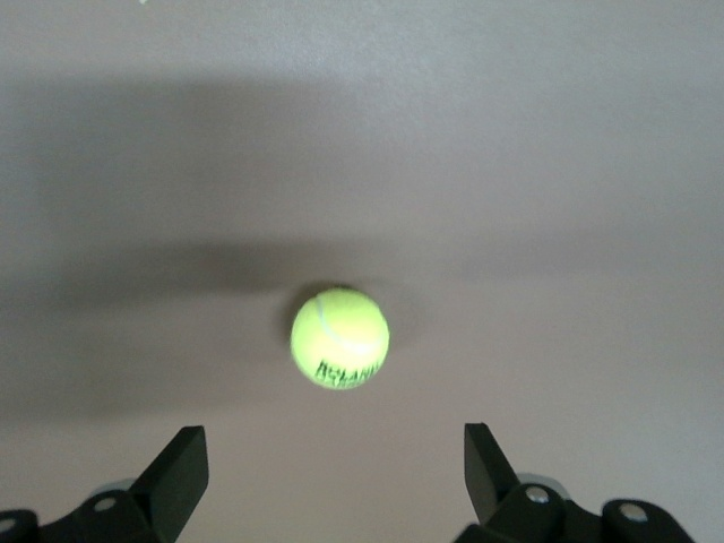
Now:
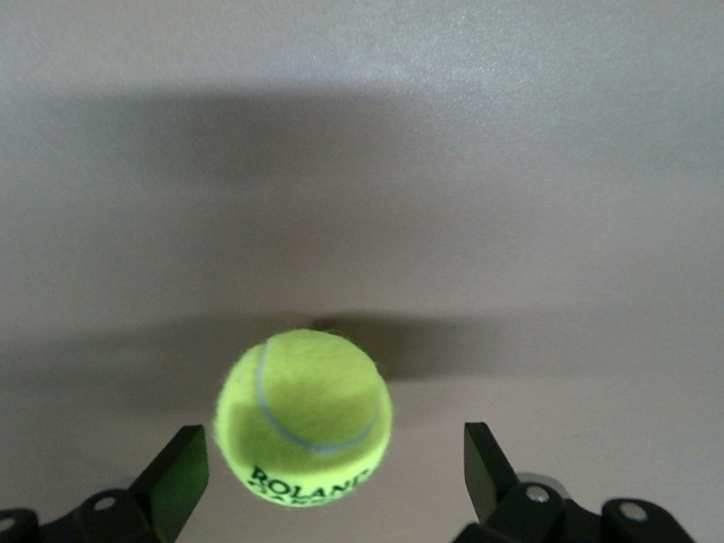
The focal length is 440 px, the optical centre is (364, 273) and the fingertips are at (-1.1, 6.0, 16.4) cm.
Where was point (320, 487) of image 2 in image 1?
[356, 370]
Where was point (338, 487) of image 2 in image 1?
[364, 372]
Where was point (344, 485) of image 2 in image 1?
[367, 371]
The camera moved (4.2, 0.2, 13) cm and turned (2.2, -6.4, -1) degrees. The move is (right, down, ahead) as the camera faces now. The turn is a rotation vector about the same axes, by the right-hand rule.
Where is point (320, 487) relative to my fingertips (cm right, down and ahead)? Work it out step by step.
In image 1: (356, 370)
Lens distortion: small
With the camera's turn undone = (356, 370) rotated by (-2.2, 6.4, 1) degrees = (404, 389)
Disparity in y = 389 − 487 = -98 px
Pixels from centre = 389 − 273 = 116 px
Depth = (focal length × move down − pixels from centre × move ahead) / disparity = (440 × 0.2 − 116 × 13) / (-98) = (88 − 1508) / (-98) = -1420 / (-98) = 14.5 cm
Right of the camera = (x − centre x) × depth / focal length = (320 − 364) × 14.5 / 440 = -1.4 cm
Down from the camera = (y − centre y) × depth / focal length = (487 − 273) × 14.5 / 440 = 7.1 cm
Offset = (right, down, depth) − fingertips = (-1.4, 7.1, 14.5) − (-1.1, 6.0, 16.4) = (-0.3, 1.1, -1.9) cm
Between the fingers? yes
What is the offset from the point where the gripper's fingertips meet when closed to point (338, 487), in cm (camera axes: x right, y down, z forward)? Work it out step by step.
In image 1: (364, 372)
Lens distortion: small
With the camera's turn undone = (364, 372) rotated by (-2.2, 6.4, 1) degrees = (412, 391)
Disparity in y = 391 − 487 = -96 px
Pixels from centre = 391 − 273 = 118 px
Depth = (focal length × move down − pixels from centre × move ahead) / disparity = (440 × 0.2 − 118 × 13) / (-96) = (88 − 1534) / (-96) = -1446 / (-96) = 15.1 cm
Right of the camera = (x − centre x) × depth / focal length = (338 − 364) × 15.1 / 440 = -0.9 cm
Down from the camera = (y − centre y) × depth / focal length = (487 − 273) × 15.1 / 440 = 7.3 cm
Offset = (right, down, depth) − fingertips = (-0.9, 7.3, 15.1) − (-1.1, 6.0, 16.4) = (0.2, 1.3, -1.3) cm
Between the fingers? maybe
